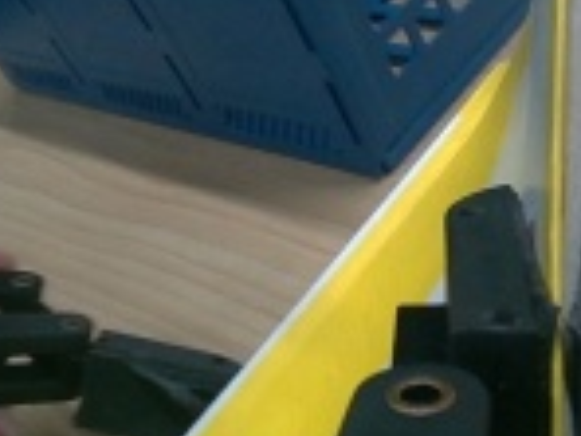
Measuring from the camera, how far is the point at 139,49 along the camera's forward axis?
325 mm

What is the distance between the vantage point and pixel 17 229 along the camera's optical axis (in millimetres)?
354

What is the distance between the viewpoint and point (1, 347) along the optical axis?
0.212m

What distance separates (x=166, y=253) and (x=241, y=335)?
0.190ft

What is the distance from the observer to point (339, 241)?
0.263 meters

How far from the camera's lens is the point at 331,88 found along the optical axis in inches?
10.15

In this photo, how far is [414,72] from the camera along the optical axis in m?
0.273

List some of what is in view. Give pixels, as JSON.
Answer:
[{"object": "book", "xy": [296, 386]}]

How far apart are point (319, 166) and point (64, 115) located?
0.162 metres

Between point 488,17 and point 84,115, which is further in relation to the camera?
point 84,115

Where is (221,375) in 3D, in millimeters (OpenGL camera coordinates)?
(-15, -38, -213)

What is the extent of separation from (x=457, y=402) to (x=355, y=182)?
0.215 m

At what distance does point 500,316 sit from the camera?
79 mm

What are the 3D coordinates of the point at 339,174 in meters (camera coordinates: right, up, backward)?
(0.017, 0.015, -0.288)

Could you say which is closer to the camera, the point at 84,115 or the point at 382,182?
the point at 382,182

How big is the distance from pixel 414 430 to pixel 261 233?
219 millimetres

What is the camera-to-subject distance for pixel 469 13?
0.285 metres
